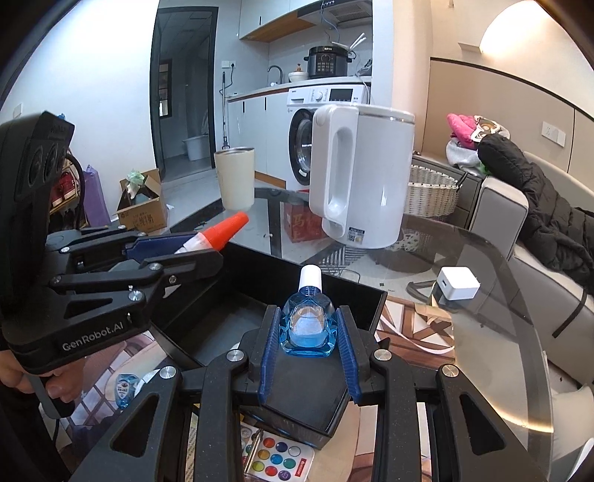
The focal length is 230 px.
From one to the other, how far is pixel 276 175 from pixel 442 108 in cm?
141.6

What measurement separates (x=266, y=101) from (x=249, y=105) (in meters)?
0.28

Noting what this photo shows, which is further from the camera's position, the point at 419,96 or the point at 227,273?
the point at 419,96

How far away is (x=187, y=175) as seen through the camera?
210.6 cm

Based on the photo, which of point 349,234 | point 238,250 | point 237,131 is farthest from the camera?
point 237,131

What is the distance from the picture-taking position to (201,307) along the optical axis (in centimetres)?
22.1

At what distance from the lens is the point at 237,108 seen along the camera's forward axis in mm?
1863

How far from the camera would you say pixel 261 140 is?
1805 mm

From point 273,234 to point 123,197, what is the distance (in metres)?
1.37

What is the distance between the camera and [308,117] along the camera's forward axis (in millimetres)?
1088

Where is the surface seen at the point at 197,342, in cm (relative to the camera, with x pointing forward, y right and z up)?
(19.9, -11.2, -8.7)

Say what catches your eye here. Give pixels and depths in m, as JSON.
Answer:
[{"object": "black tray", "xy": [207, 326], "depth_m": 0.217}, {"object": "blue bottle", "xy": [307, 326], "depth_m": 0.110}, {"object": "box", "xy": [260, 281], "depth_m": 0.229}]

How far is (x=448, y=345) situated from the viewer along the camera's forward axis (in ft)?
0.67

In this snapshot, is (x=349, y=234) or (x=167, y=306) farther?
(x=349, y=234)

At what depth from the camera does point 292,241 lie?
373 millimetres

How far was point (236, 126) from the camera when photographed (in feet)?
6.60

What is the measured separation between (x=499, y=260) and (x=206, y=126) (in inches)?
158.46

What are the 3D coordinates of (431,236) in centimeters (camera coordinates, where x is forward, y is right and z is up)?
(40.7, 24.7, 4.1)
